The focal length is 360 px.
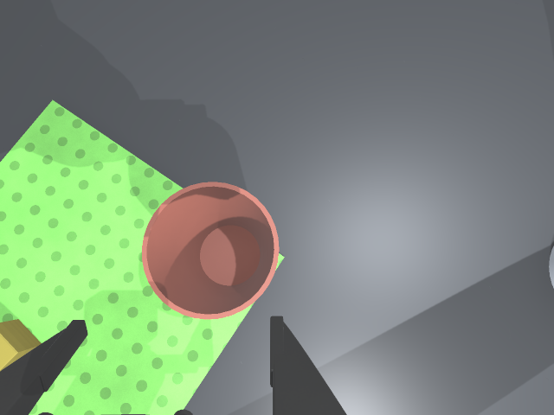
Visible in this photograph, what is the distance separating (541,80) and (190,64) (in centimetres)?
34.4

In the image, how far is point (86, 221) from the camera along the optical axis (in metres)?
0.322

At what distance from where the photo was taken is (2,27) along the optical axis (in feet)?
1.175

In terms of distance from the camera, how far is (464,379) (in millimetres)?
303

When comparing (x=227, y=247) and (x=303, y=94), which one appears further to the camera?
(x=303, y=94)

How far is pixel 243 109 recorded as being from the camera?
34.4 cm

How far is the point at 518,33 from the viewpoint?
0.360m

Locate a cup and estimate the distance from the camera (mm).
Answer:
(210, 250), 314 mm

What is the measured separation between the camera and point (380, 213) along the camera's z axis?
0.328m

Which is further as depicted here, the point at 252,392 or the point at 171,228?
the point at 252,392

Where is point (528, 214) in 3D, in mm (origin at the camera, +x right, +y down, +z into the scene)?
(230, 7, 328)

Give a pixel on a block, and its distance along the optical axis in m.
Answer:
(15, 341), 0.281 m

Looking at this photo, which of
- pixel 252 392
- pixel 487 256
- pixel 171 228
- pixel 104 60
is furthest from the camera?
pixel 104 60

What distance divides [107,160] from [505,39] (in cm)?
40.6

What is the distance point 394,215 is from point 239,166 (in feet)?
0.491

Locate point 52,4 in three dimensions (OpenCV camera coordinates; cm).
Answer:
(-22.7, -20.5, 36.3)

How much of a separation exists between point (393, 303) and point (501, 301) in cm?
9.5

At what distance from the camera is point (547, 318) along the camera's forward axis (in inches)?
12.29

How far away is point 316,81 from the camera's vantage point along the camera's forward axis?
13.77 inches
